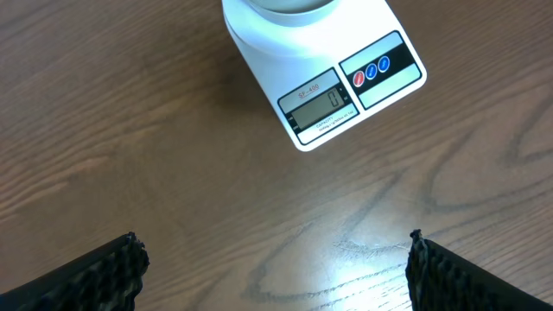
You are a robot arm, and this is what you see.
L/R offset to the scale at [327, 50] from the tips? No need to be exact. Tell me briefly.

For the scale: 48 mm to the right.

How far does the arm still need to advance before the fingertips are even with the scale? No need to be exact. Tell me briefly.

228 mm along the approach axis.

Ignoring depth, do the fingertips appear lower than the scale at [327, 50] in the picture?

Yes.

